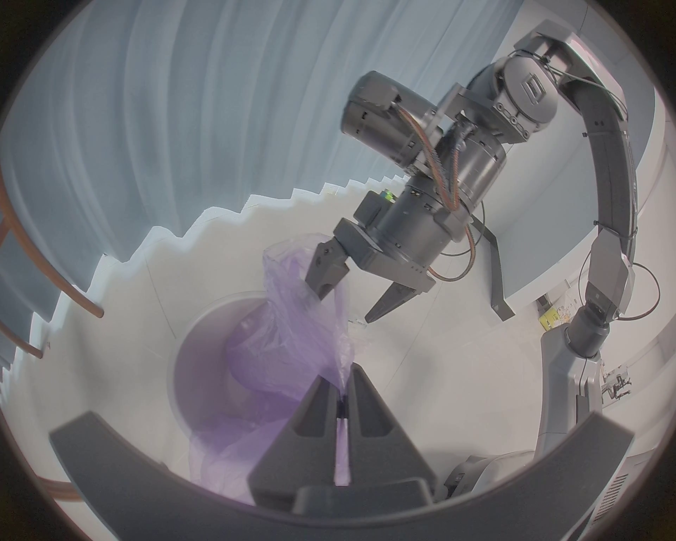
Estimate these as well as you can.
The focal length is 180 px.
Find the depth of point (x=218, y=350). ~258 millimetres
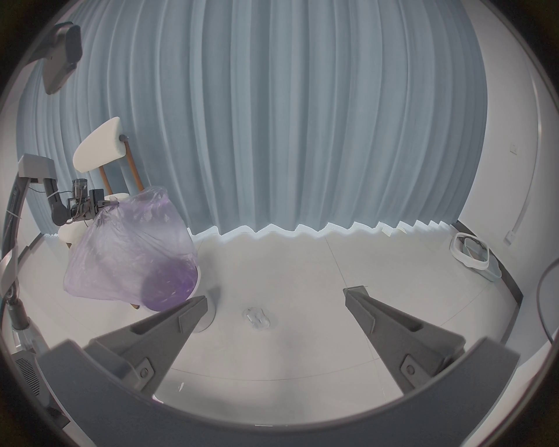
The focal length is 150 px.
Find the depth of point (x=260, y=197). ~829 millimetres
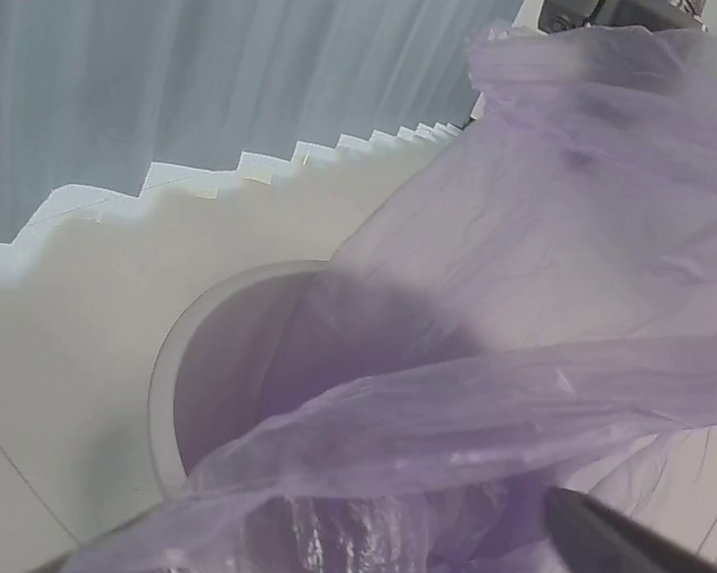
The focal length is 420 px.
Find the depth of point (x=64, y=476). ~313 millimetres
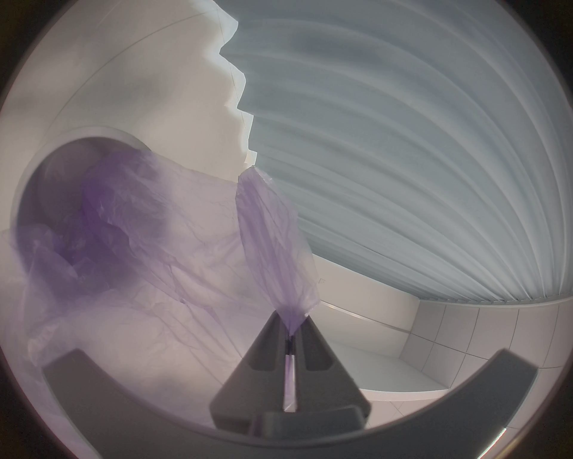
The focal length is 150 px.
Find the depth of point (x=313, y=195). ~831 millimetres
